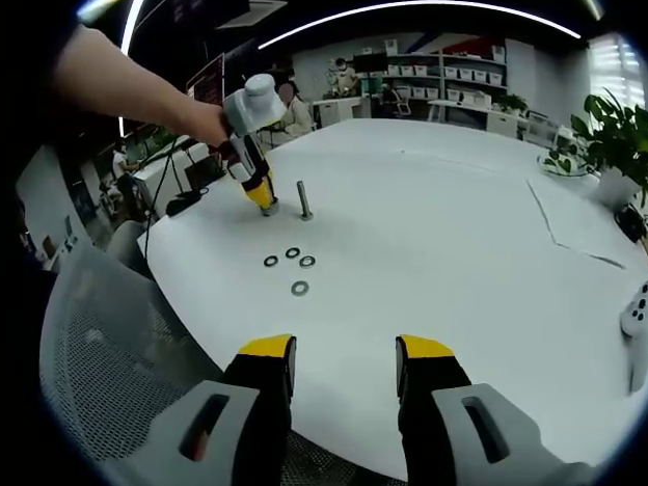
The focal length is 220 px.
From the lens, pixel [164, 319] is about 22cm away.
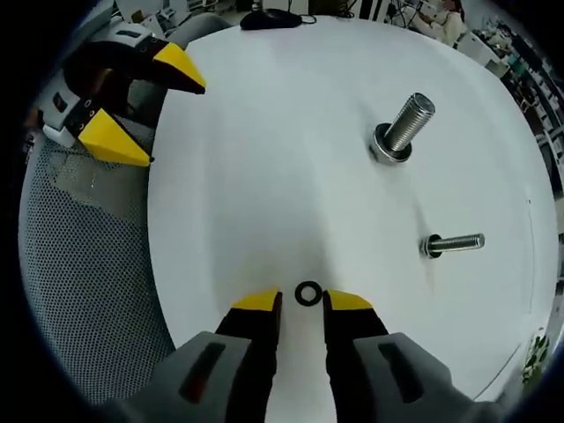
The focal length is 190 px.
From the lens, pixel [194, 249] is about 13cm away.
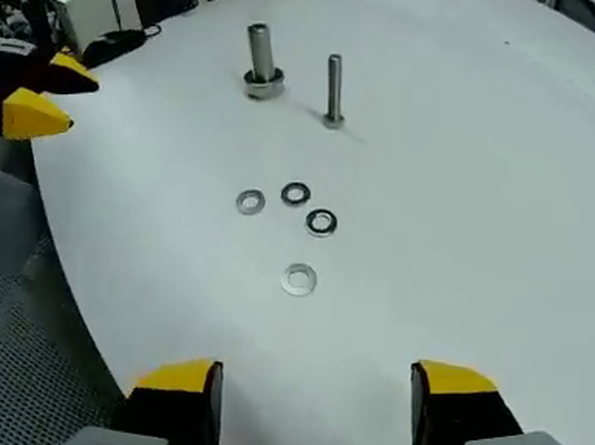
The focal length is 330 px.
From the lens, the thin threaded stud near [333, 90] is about 22cm away.
